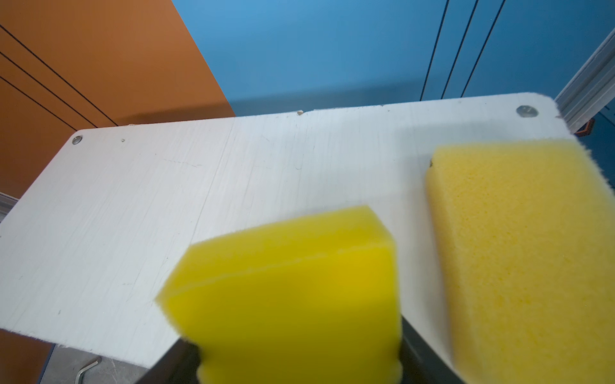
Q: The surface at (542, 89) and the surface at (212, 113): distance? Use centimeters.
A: 59.3
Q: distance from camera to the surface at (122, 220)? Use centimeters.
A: 19.2
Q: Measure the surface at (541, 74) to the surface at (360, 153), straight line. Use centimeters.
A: 43.2
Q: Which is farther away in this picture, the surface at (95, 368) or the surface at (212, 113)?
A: surface at (95, 368)
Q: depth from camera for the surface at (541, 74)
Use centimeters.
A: 36.1
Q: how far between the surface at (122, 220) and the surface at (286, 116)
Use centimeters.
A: 17.3
